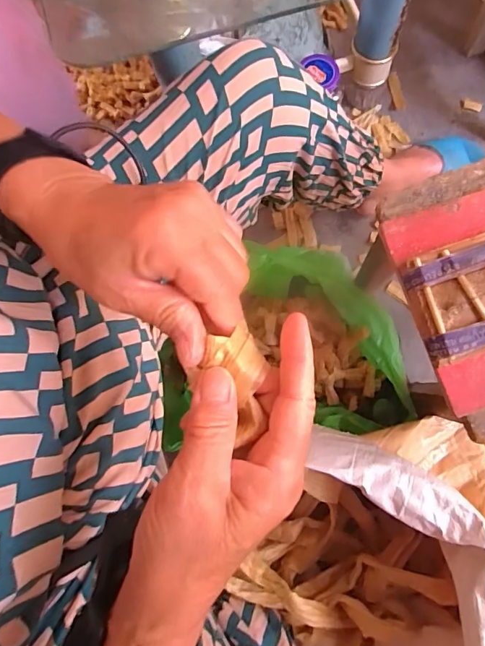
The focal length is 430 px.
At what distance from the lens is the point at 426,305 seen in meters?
0.32

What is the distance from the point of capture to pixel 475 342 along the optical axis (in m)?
0.31

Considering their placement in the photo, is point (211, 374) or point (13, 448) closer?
point (211, 374)

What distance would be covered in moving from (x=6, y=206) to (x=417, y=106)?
84.9 cm

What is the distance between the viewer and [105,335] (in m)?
0.38

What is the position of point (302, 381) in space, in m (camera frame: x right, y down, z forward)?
(0.030, 0.027, 0.213)

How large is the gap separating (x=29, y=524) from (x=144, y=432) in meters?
0.11

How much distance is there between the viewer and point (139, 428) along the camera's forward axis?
0.39 metres

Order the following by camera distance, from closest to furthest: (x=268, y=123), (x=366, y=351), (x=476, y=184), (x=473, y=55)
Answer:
(x=476, y=184), (x=268, y=123), (x=366, y=351), (x=473, y=55)

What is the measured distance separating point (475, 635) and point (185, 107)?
0.52 m

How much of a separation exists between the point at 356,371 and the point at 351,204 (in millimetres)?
272

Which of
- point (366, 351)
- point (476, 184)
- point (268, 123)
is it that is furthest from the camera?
point (366, 351)

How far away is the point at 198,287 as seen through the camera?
0.715ft

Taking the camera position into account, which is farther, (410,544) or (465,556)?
(410,544)

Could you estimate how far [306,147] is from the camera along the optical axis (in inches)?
18.67

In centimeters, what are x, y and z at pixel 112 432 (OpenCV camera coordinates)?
(-9.9, 8.3, 36.8)

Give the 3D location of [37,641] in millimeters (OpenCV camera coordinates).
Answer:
(-152, 240, 384)

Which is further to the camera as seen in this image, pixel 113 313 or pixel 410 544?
pixel 410 544

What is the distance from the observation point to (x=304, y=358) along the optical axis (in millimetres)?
215

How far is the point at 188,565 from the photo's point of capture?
201mm

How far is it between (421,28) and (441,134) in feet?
0.90

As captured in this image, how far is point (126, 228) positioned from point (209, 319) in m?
0.06

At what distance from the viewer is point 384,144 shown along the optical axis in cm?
80.0
